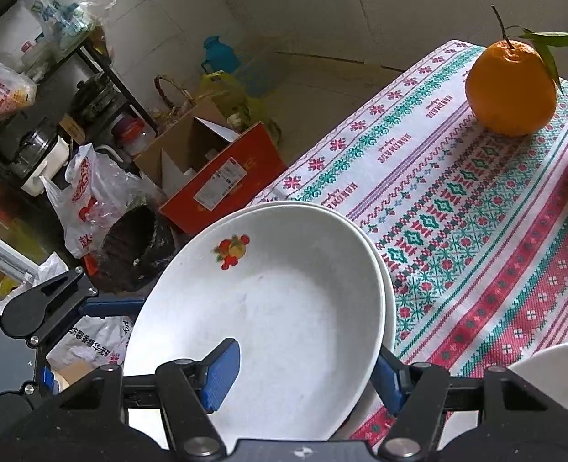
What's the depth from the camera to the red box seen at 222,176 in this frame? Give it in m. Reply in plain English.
About 0.784 m from the camera.

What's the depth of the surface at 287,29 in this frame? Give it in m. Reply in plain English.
About 1.344 m from the camera.

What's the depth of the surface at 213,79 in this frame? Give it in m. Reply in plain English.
About 1.112 m from the camera.

